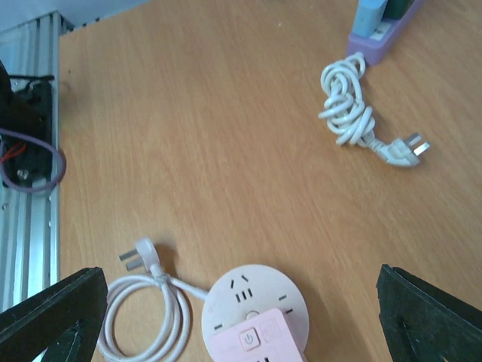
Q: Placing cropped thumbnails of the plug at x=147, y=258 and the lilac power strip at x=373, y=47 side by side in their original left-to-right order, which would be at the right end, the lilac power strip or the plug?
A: The lilac power strip.
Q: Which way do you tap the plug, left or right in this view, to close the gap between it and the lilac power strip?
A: Right.
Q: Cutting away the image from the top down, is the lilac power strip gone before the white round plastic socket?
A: Yes.
